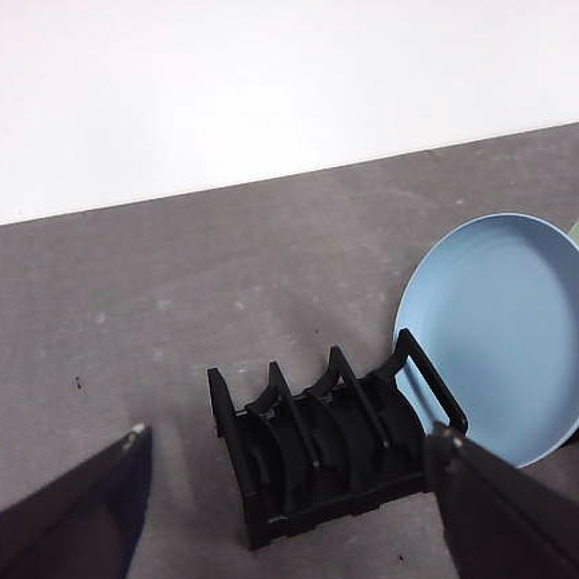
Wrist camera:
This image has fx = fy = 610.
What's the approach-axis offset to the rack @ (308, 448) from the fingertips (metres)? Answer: Around 0.266 m.
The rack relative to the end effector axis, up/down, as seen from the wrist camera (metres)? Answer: Down by 0.169 m.
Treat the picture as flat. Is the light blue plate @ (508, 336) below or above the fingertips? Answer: Above.
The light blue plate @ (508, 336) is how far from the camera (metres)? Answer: Around 0.491 m.
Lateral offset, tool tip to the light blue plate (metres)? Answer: Right by 0.176 m.
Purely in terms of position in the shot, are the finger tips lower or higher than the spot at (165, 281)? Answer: Lower.
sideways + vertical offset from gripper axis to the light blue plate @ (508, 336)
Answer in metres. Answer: Right by 0.176 m and down by 0.111 m.
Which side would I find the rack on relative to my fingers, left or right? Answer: Right.
